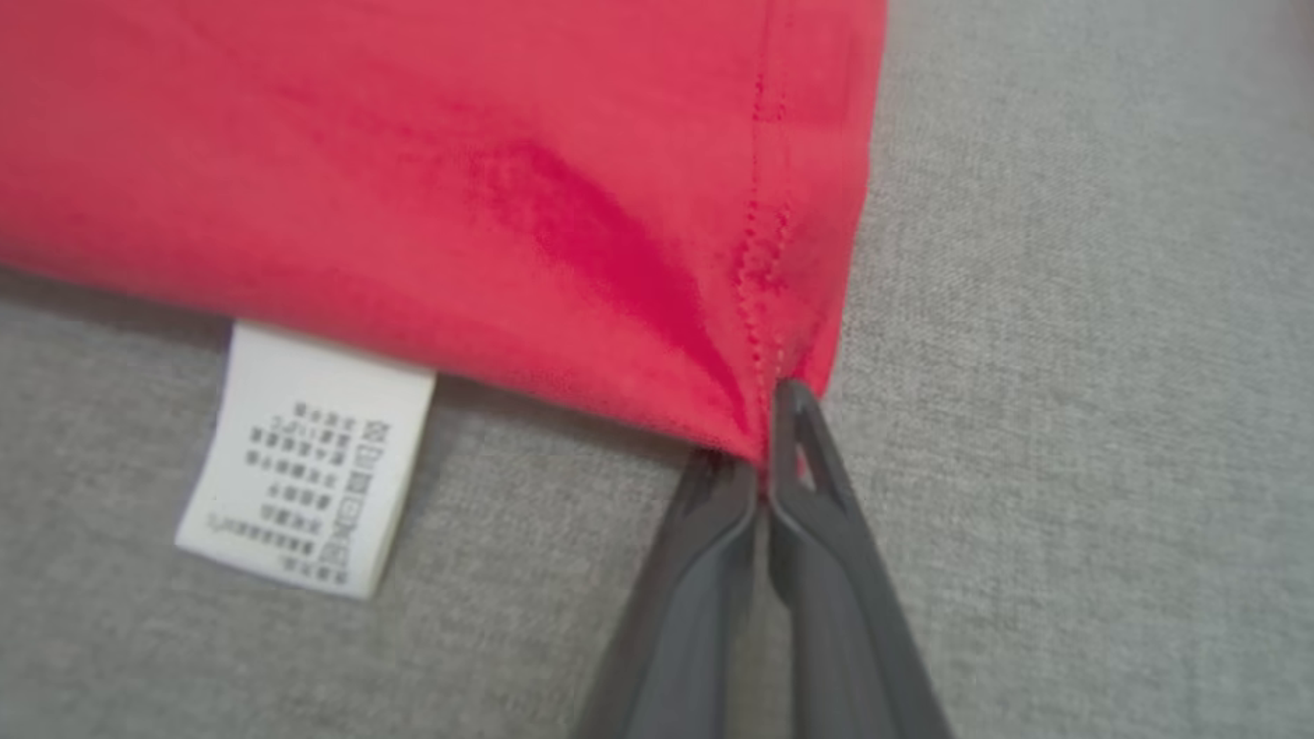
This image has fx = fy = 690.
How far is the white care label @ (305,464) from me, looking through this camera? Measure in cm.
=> about 8.6 cm
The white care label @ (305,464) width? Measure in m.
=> about 0.026 m
